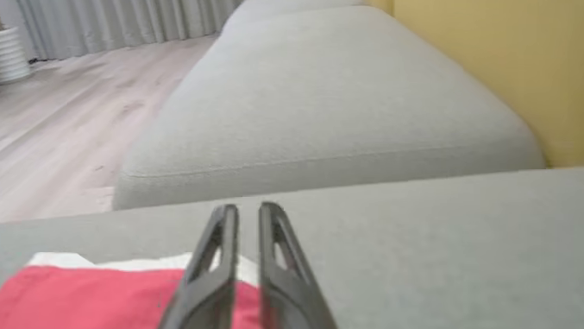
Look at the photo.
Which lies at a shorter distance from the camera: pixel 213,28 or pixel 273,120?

Pixel 273,120

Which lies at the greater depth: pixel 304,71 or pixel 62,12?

Pixel 62,12

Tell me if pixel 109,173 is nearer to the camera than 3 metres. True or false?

True

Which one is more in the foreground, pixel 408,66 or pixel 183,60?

Pixel 408,66

